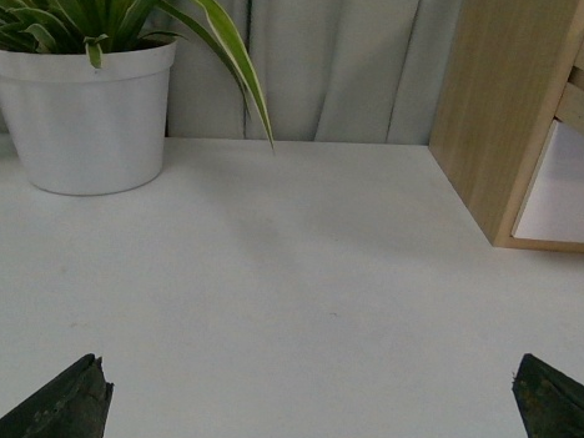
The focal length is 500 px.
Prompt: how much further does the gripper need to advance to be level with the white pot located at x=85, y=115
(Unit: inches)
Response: 14.3 inches in the pointing direction.

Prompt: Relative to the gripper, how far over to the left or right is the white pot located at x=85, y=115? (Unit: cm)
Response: Probably 15.9 centimeters to the left.

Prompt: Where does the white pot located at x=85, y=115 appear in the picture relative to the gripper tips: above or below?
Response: The white pot located at x=85, y=115 appears above the gripper tips in the picture.

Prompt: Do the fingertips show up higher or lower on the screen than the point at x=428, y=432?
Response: In the photo, the fingertips appear higher than the point at x=428, y=432.

